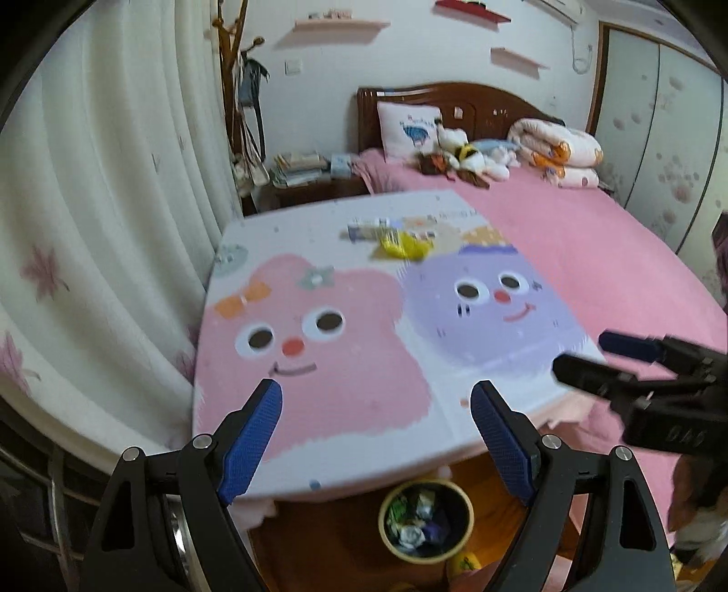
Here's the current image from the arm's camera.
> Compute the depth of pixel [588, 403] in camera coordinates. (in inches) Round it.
16
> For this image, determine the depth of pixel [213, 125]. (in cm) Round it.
74
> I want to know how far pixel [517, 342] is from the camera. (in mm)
407
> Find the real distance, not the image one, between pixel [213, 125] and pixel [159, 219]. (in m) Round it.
0.63
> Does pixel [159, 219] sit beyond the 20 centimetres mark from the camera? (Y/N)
Y.
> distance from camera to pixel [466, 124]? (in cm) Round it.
149
